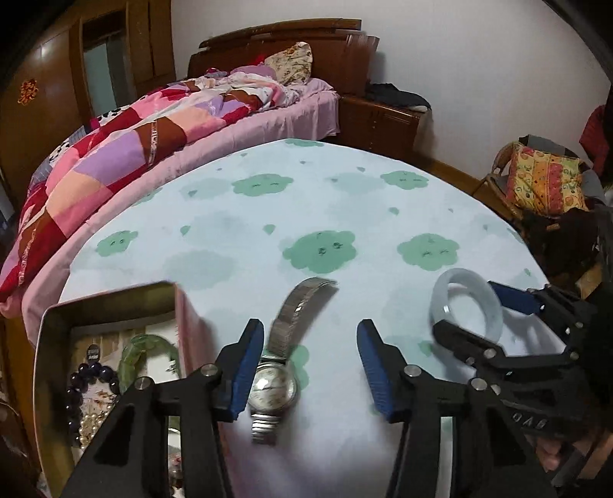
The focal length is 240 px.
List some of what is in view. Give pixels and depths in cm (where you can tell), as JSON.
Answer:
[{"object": "pink tin", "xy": [115, 306], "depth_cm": 12.8}, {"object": "silver wristwatch", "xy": [274, 387], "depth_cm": 13.1}, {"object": "green bangle", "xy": [147, 350]}, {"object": "bed", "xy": [153, 134], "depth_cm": 58.5}]

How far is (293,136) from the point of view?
3.381ft

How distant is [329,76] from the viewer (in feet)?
3.90

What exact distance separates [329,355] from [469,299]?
132 millimetres

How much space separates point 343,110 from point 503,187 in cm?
103.2

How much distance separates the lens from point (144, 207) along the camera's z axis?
23.4cm

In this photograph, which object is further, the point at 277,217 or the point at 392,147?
the point at 392,147

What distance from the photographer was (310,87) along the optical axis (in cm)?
115.0

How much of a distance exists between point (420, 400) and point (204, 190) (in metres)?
0.28

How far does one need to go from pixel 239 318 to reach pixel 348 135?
149.4 cm

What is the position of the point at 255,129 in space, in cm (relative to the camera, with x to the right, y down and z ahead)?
(-22.0, -55.9, 84.4)

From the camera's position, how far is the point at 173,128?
2.093 feet

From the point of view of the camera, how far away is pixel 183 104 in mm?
752

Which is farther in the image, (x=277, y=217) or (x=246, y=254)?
(x=277, y=217)

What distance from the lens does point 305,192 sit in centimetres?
24.8

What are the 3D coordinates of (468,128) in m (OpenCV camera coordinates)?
(1.095, -0.933, 1.139)

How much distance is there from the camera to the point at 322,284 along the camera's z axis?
16.7cm
